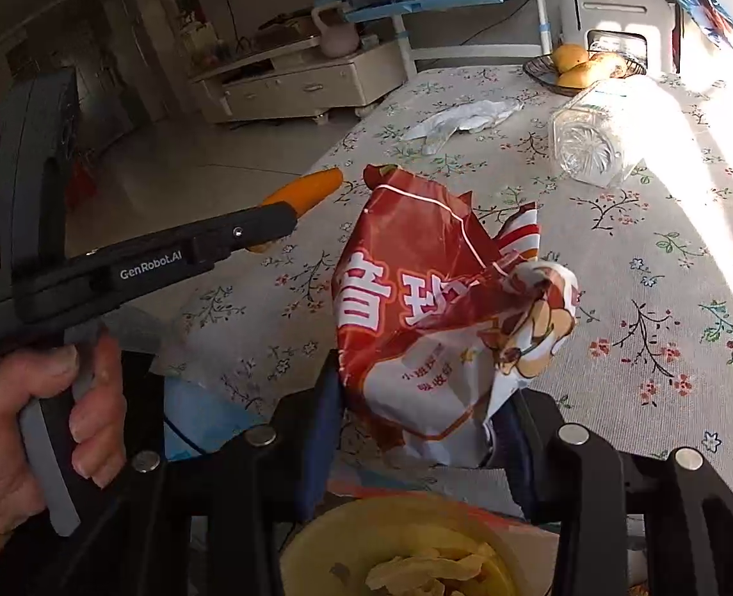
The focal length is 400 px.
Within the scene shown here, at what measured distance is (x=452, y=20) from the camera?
1.253m

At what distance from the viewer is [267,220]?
0.190 meters

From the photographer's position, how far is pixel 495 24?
1.160m

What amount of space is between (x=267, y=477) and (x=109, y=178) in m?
3.650

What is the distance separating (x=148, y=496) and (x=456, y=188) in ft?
0.898

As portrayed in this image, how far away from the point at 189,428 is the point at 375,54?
4.982ft

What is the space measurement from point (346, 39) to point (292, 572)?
164.6 cm

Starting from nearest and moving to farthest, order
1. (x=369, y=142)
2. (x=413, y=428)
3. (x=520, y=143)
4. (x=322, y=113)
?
(x=413, y=428)
(x=520, y=143)
(x=369, y=142)
(x=322, y=113)

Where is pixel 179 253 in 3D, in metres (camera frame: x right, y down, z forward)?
(-0.068, -0.015, 0.130)

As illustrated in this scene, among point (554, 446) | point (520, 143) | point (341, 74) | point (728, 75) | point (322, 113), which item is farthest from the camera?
point (322, 113)

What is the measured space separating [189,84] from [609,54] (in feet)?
8.836

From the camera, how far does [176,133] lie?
2.836 meters

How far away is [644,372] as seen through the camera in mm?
139

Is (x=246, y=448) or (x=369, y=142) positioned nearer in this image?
(x=246, y=448)

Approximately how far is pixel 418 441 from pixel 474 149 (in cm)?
28.3

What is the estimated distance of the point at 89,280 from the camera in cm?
10.9

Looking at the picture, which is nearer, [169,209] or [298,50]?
[298,50]

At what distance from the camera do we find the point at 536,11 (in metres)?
1.027

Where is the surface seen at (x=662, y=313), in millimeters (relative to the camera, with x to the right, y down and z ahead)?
(143, 11, 153)

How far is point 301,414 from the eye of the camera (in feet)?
0.287

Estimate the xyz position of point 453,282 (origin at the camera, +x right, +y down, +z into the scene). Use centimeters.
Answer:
(2.8, -0.5, 12.3)

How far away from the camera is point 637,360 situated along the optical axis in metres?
0.144

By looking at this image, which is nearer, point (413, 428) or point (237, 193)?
point (413, 428)
